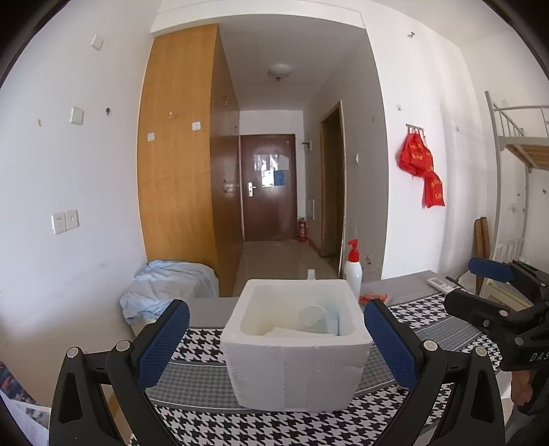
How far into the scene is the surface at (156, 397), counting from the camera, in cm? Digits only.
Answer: 24.8
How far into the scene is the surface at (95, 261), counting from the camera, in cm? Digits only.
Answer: 81.8
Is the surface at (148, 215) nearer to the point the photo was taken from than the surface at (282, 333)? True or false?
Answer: False.
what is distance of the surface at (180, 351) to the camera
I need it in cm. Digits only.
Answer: 38.2
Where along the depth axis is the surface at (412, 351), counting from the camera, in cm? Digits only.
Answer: 6.2
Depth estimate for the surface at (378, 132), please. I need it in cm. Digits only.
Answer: 135.7
